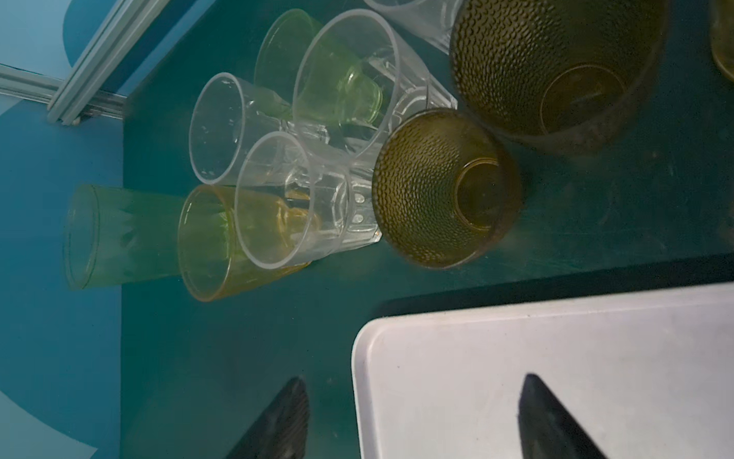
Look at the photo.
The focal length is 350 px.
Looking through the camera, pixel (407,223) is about 19.5 cm away.
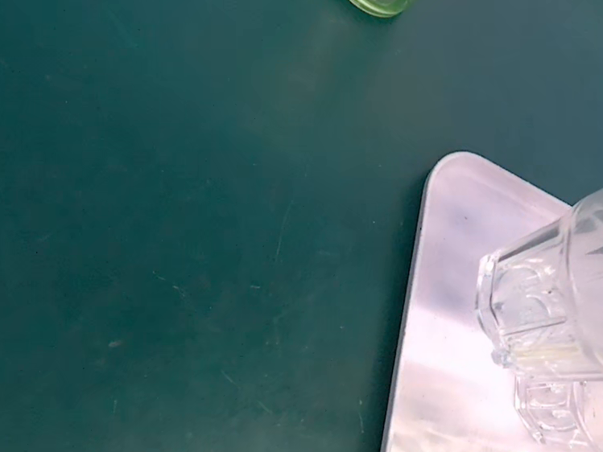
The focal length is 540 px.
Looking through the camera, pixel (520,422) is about 30.1 cm away.
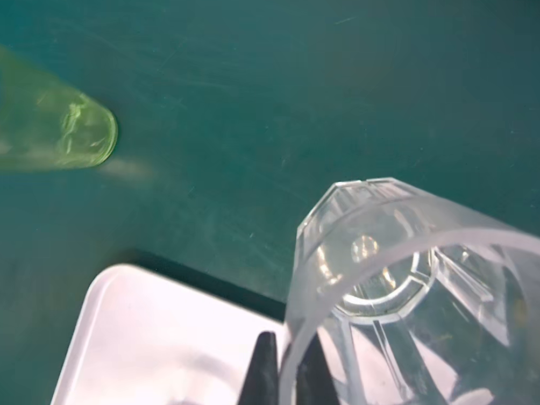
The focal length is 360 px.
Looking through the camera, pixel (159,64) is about 34.6 cm away.
